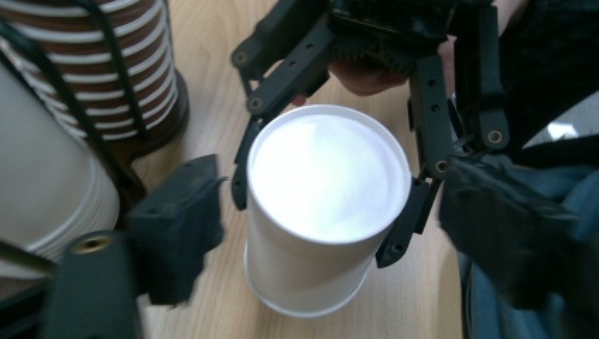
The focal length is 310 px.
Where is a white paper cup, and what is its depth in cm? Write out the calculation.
Location: (329, 170)
Edges: (247, 172), (379, 243)
Span in pixels = sqrt((379 - 247)^2 + (243 - 172)^2) = 150 px
True span: about 4.8 cm
Depth = focal length * true span / span in pixels = 310 * 4.8 / 150 = 9.9 cm
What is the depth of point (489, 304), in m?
0.208
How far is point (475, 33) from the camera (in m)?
0.120
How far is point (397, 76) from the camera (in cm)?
14.7
